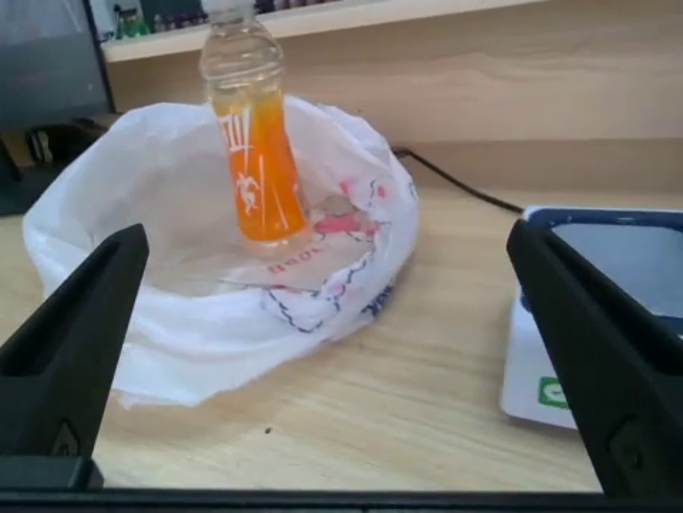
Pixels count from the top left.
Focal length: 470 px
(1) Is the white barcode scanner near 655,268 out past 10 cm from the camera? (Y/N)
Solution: Y.
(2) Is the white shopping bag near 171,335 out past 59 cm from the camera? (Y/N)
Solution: N.
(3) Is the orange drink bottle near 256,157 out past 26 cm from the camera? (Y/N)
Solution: Y.
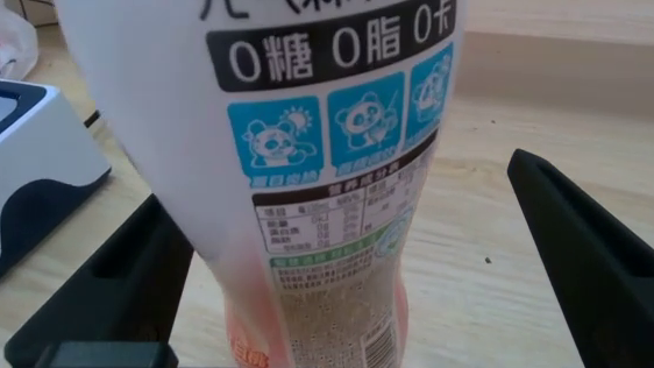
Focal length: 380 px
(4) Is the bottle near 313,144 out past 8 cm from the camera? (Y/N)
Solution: N.
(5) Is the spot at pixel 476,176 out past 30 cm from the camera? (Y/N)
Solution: N.
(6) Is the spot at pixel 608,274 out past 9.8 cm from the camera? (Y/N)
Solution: N.
